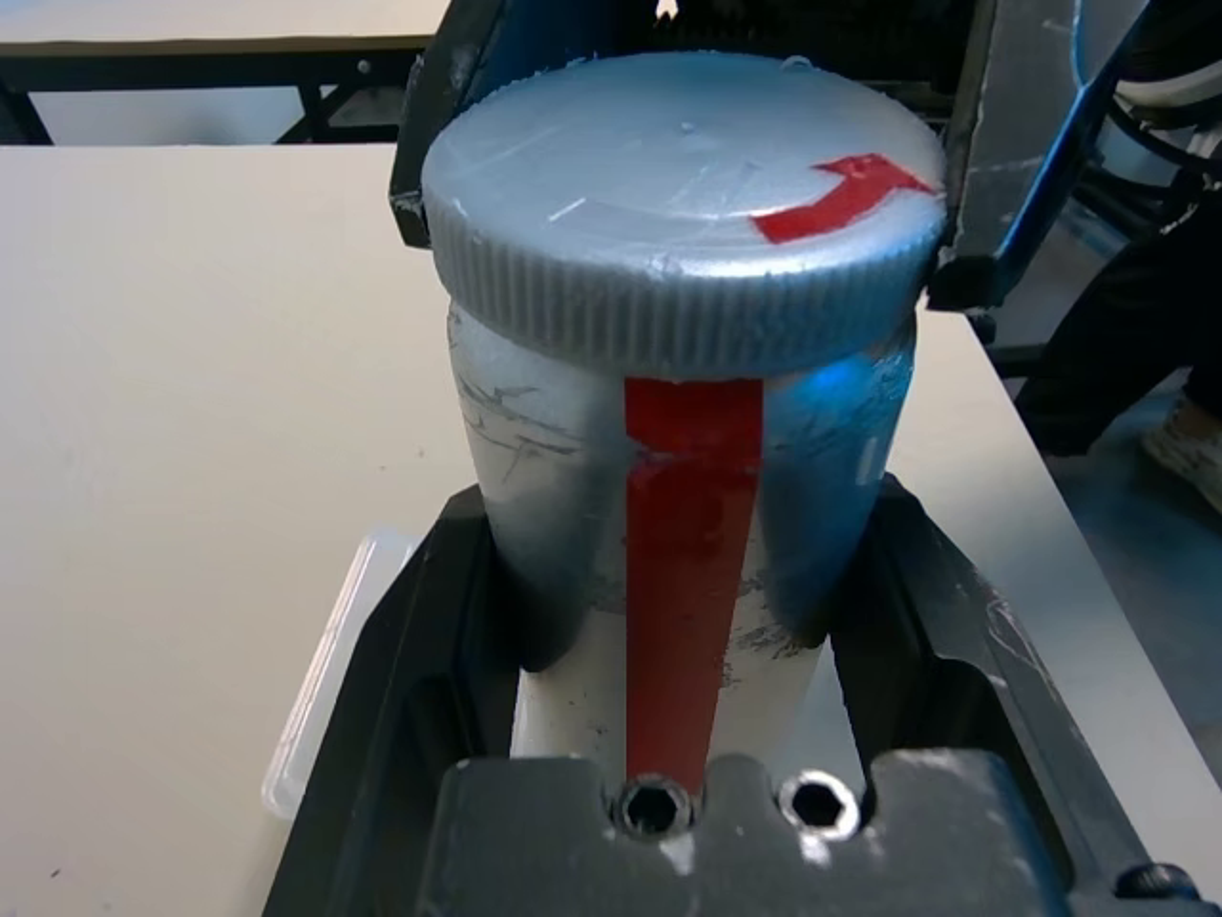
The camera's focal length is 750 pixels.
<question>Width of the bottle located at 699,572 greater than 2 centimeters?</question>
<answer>yes</answer>
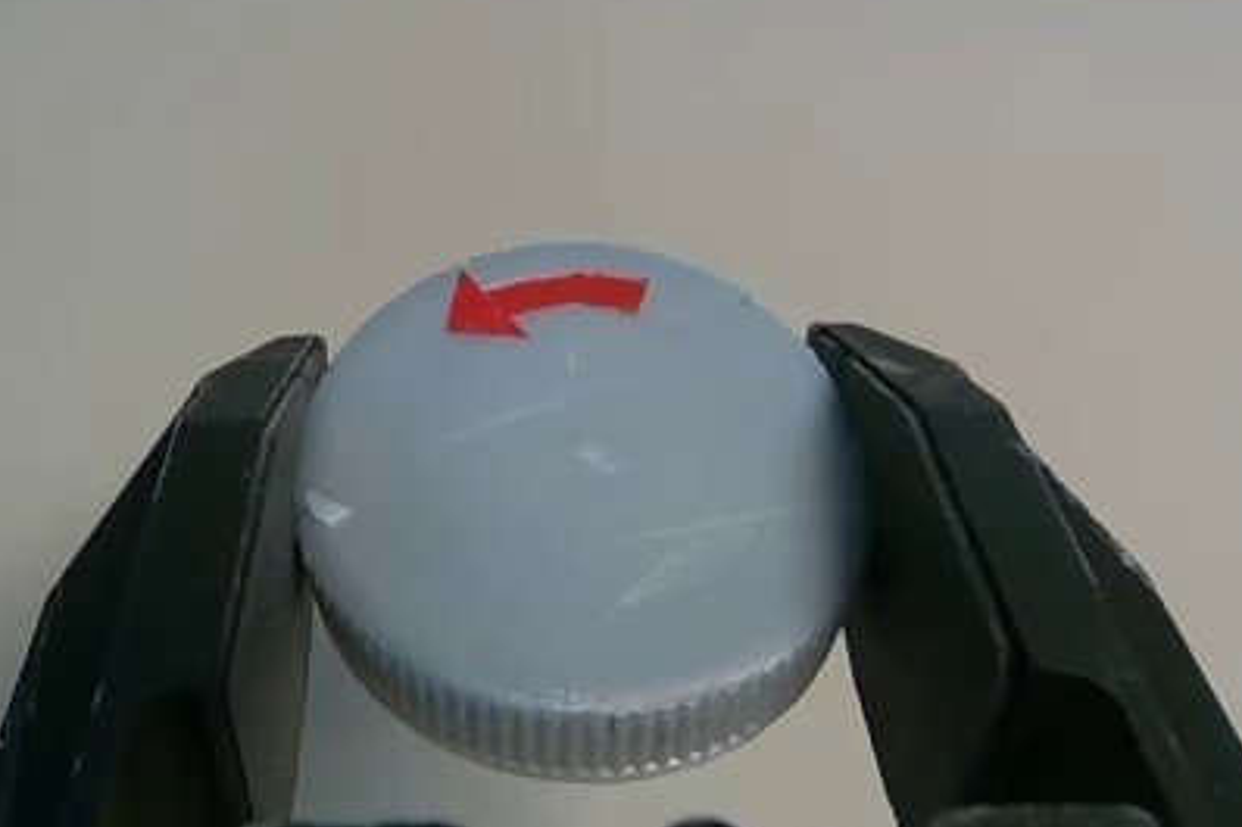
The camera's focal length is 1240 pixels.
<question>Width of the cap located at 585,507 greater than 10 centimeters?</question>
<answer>no</answer>
